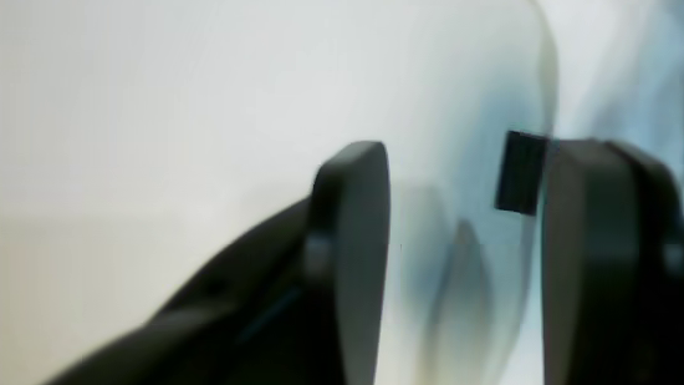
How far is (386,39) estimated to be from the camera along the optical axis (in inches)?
6.69

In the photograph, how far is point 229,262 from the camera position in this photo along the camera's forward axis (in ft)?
0.31

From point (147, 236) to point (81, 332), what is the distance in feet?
0.10

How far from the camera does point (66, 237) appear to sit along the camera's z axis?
19.2 cm

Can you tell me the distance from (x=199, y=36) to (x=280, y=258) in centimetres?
10.2

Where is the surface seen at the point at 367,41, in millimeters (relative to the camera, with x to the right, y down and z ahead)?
(7, -37, 171)

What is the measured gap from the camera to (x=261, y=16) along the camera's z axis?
177mm

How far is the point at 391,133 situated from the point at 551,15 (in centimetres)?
4.9

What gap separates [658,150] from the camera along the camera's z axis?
14.4 centimetres

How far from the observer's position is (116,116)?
7.38 inches

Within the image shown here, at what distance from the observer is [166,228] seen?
186mm

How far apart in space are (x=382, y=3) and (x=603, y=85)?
0.06m

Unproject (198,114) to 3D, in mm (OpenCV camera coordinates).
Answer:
(-34, -19, 182)

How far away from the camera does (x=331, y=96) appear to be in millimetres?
174

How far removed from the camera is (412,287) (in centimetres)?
17.1

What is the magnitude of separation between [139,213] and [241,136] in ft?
0.11

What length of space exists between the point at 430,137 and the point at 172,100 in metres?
0.07

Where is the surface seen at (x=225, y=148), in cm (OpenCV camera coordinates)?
(-2.8, -1.1, 18.1)
